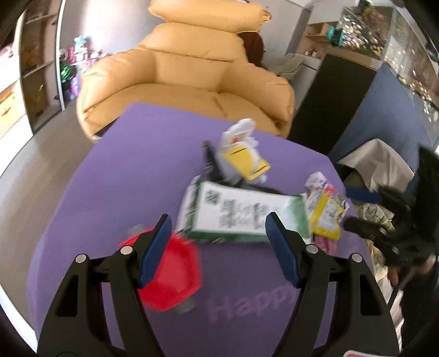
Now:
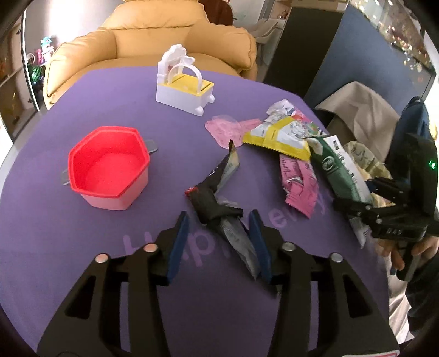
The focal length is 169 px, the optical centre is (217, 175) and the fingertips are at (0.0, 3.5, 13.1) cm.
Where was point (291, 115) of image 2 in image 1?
[323, 188]
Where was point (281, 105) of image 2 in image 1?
[316, 177]
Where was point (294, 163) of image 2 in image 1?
[325, 241]
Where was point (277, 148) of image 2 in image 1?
[317, 231]
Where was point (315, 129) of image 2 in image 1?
[340, 199]
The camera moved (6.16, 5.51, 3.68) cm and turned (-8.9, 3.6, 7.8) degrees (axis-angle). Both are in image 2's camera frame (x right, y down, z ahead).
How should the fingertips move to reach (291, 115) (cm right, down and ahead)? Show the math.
Match in image 1: (323, 188)
Lens distortion: too large to triangulate
Depth ≈ 25.2 cm
Right of the camera ≈ 12.4 cm
Down from the camera ≈ -10.1 cm
From the fingertips = (right, down, depth) - fingertips = (12.4, -10.1, 25.2) - (0.0, 3.5, 13.1) = (12.4, -13.6, 12.1) cm
Between the fingers? no
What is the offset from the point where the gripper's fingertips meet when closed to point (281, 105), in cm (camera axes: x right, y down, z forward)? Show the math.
Match in image 1: (316, 177)
Lens distortion: too large to triangulate
Depth ≈ 26.3 cm
Right of the camera ≈ 11.2 cm
Down from the camera ≈ -12.4 cm
From the fingertips = (right, down, depth) - fingertips = (11.2, -12.4, 26.3) - (0.0, 3.5, 13.1) = (11.2, -15.9, 13.2) cm
Between the fingers? no
